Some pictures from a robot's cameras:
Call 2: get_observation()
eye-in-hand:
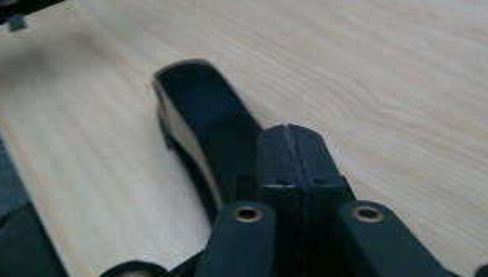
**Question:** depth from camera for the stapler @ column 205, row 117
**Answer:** Approx. 217 millimetres.

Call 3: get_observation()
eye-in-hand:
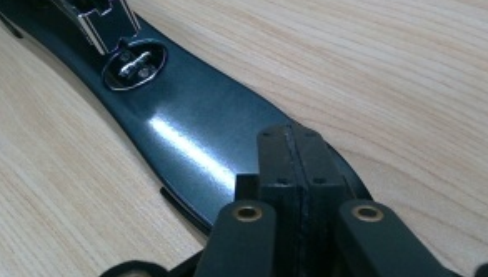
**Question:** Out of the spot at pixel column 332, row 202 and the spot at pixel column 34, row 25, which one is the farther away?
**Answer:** The spot at pixel column 34, row 25.

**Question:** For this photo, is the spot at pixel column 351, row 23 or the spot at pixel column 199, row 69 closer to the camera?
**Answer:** The spot at pixel column 199, row 69.

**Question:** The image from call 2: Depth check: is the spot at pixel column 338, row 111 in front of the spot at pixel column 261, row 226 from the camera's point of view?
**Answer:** No.

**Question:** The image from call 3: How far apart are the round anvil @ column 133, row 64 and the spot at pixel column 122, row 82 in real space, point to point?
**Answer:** Approx. 9 millimetres.

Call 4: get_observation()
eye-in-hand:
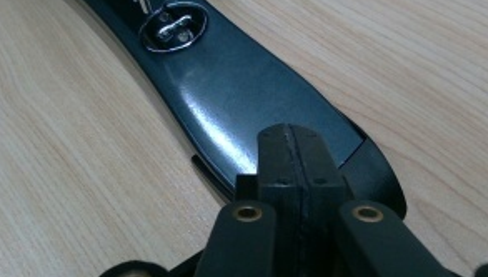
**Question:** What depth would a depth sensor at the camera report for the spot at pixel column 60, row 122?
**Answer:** Approx. 145 millimetres.

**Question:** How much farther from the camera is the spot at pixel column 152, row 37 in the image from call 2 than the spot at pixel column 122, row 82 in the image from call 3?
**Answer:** 270 millimetres.

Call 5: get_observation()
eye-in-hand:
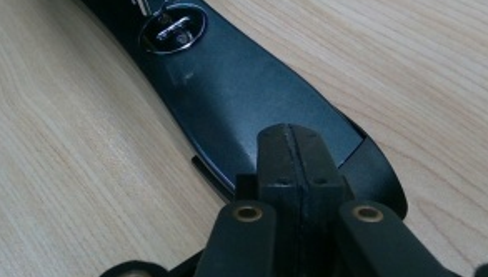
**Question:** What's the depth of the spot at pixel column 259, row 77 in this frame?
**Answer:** Approx. 131 millimetres.

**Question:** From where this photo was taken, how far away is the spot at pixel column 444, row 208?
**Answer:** Approx. 119 millimetres.

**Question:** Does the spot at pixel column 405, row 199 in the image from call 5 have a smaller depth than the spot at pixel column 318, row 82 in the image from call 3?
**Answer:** Yes.

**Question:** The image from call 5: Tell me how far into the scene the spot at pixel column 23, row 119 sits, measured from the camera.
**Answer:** Approx. 149 millimetres.

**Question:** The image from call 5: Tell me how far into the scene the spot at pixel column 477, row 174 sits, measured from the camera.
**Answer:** Approx. 123 millimetres.

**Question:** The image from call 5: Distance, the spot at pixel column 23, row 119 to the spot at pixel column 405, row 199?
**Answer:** Approx. 148 millimetres.

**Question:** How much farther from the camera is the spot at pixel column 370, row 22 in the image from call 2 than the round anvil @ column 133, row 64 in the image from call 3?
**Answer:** 237 millimetres.

